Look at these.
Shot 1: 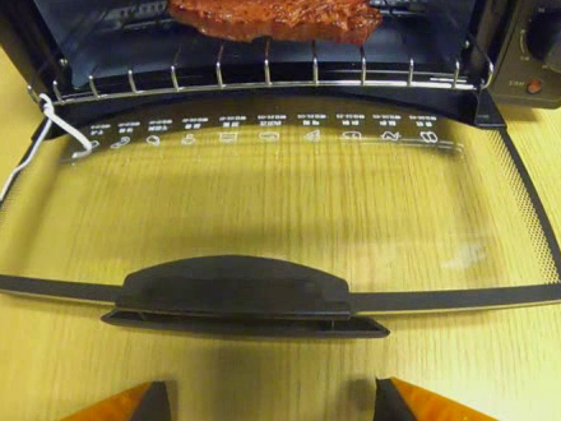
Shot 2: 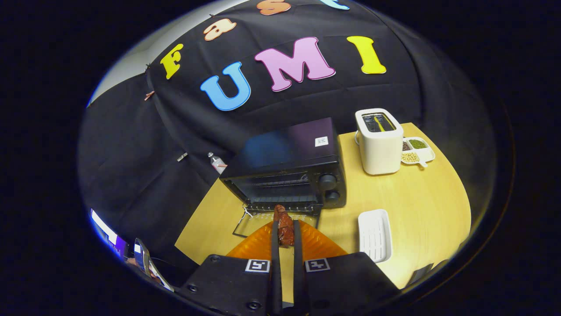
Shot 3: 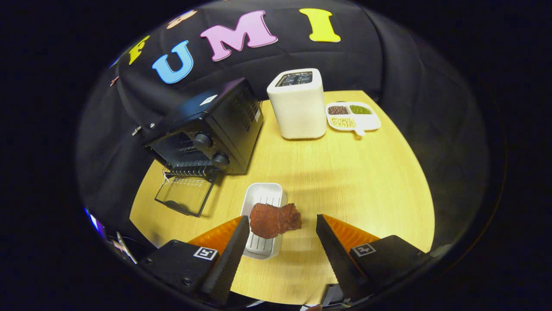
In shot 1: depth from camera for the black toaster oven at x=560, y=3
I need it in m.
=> 0.141 m
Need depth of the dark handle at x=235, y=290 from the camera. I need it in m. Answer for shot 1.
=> 0.169 m
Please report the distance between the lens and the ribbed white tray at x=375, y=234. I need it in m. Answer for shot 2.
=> 0.232 m
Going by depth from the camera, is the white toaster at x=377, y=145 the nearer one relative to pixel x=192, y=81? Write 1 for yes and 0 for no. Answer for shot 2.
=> 1
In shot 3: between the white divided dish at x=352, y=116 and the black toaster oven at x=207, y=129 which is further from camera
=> the white divided dish
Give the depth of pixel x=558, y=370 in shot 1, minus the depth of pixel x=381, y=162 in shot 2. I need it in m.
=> -0.184 m
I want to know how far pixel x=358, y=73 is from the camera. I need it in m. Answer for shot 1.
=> 0.214 m
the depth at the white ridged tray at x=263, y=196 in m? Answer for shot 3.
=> 0.261 m
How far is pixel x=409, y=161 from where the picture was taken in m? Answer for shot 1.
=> 0.229 m
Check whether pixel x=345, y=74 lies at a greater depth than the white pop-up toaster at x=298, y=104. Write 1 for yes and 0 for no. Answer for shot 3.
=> 1
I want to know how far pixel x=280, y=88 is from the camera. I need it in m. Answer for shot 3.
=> 0.248 m
